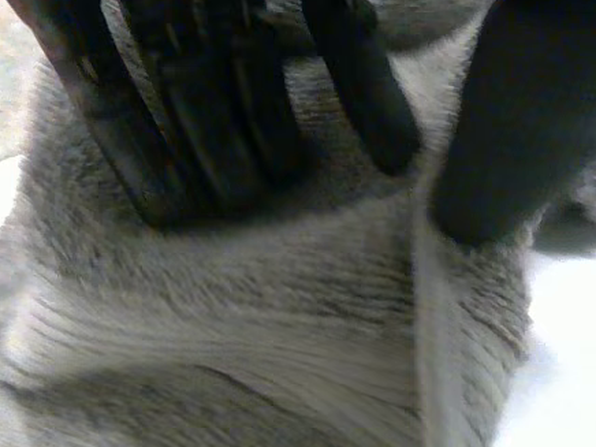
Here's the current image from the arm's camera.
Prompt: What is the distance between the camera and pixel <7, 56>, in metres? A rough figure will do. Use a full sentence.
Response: The distance between the lens and pixel <7, 56> is 0.59 m.

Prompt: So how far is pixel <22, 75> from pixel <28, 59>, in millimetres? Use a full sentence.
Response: The distance from pixel <22, 75> to pixel <28, 59> is 19 mm.

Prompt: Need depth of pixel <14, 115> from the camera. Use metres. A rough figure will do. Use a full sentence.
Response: The range from the camera to pixel <14, 115> is 0.61 m.

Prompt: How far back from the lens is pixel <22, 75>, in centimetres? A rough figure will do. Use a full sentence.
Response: The distance between the lens and pixel <22, 75> is 60 cm.

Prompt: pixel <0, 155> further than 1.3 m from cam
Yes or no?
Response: No

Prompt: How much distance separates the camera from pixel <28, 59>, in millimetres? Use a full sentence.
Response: The estimated depth of pixel <28, 59> from the camera is 600 mm.

